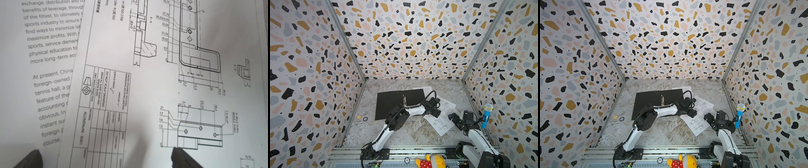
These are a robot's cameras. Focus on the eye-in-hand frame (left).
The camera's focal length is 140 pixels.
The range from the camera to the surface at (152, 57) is 133 millimetres.
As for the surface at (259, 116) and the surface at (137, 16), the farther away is the surface at (259, 116).
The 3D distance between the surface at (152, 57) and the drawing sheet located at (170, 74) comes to 22 millimetres.
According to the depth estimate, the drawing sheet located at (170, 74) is 139 millimetres from the camera.
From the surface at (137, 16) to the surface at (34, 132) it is 120 millimetres.
